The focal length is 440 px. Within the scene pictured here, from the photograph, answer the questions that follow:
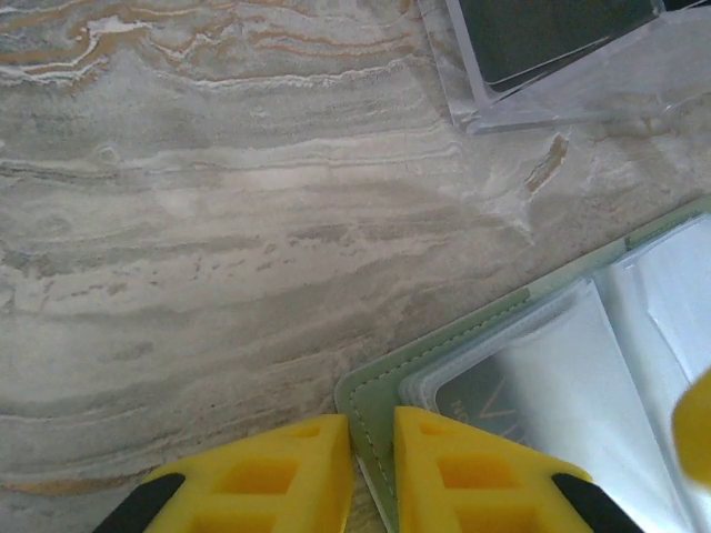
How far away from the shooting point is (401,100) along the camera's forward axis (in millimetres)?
112

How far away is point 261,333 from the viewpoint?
0.297 ft

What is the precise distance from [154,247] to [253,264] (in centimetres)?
1.9

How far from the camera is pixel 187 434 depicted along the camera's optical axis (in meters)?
0.08

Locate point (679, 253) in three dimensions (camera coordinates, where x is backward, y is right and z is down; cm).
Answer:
(-14.3, 10.6, -0.4)

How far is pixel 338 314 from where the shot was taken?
9.8cm

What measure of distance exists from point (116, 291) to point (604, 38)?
0.12 m

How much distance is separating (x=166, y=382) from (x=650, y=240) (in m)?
0.15

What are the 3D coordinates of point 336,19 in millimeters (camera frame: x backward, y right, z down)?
(-108, -6, -62)

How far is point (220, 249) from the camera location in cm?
9.0

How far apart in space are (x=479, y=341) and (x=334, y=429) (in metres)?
0.05

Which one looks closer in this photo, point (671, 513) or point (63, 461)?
point (63, 461)

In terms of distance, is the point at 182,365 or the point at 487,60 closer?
the point at 182,365

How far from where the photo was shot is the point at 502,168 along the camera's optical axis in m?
0.12

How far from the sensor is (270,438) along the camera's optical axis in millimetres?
75

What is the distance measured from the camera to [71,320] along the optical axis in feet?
0.26

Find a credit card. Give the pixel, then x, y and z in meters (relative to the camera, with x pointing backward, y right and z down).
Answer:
(472,393), at (-0.105, 0.027, 0.030)

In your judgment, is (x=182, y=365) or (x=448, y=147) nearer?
(x=182, y=365)
